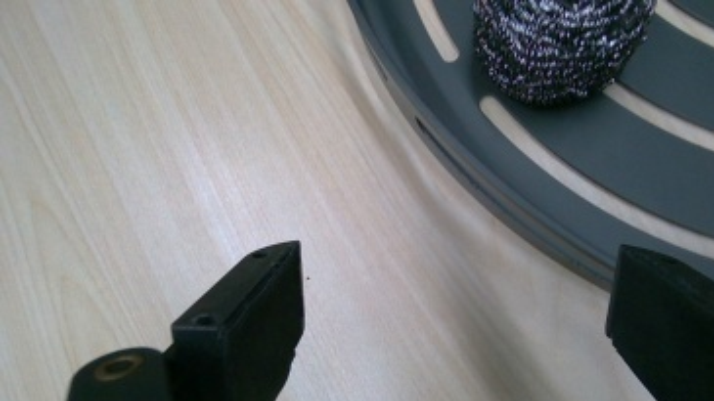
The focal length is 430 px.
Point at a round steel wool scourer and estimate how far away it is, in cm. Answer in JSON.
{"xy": [554, 44], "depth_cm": 14.1}
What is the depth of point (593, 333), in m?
0.161
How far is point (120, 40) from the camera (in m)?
0.202
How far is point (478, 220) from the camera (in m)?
0.171
